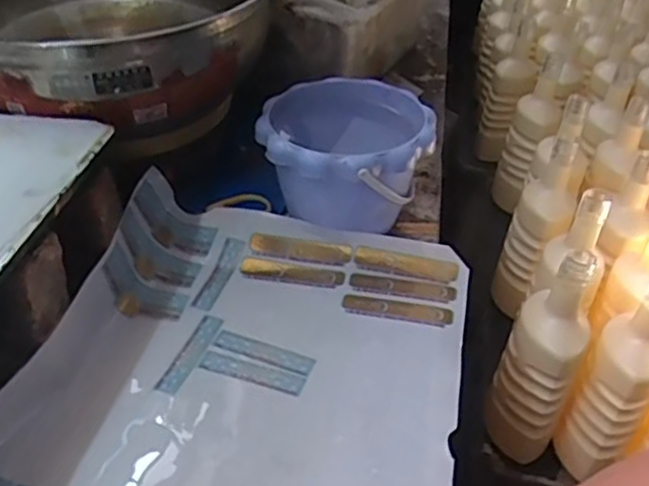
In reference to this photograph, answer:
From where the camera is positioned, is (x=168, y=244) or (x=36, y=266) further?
(x=168, y=244)

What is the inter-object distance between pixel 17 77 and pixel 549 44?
48.56 inches

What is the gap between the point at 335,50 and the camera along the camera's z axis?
74.9 cm

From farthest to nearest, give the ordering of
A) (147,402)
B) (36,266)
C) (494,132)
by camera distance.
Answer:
(494,132)
(147,402)
(36,266)

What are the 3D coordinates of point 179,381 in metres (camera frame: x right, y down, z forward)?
(-0.111, 0.106, 0.512)

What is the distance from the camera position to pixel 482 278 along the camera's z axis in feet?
4.076

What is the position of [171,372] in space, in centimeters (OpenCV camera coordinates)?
(-11.8, 10.0, 51.7)

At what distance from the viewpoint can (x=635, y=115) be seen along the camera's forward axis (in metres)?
0.932

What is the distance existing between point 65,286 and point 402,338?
0.865 ft

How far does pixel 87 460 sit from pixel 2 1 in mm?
479

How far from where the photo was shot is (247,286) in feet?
1.935

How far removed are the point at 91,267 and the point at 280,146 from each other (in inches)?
7.05

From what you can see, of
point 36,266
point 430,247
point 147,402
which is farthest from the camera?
point 430,247

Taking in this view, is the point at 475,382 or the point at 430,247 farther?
the point at 475,382

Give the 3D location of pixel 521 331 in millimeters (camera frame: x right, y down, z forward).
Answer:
(202, 91, 685)

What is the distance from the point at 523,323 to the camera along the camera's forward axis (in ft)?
2.250

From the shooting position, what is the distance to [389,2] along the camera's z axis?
77.4cm

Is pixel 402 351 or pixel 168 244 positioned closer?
pixel 402 351

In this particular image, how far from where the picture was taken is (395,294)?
22.95 inches

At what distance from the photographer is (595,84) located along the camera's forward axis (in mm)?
1333

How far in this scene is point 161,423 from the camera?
1.573 feet

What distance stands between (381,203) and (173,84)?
20.0cm

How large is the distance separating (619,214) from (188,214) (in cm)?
52.4
